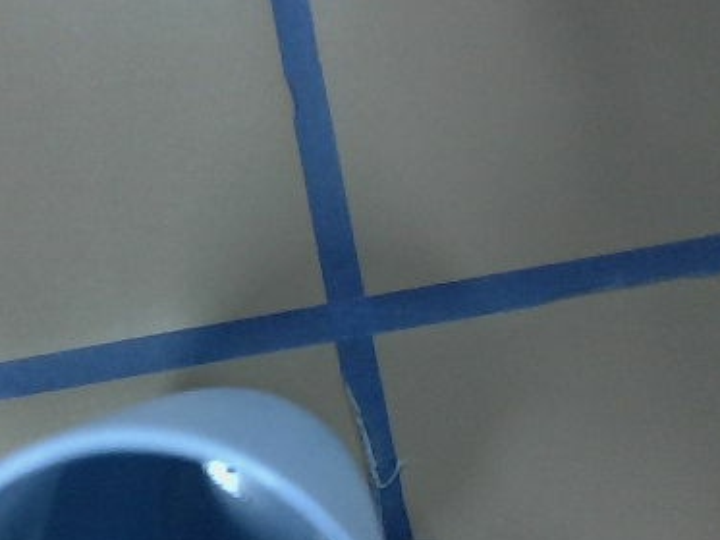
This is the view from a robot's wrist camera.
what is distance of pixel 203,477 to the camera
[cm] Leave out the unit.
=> 22.1
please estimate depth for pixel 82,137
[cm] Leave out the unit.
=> 23.3
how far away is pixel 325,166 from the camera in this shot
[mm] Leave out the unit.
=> 231
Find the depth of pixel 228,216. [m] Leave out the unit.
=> 0.232
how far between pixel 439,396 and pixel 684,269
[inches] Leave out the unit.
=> 2.7
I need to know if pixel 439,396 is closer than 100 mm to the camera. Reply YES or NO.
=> NO
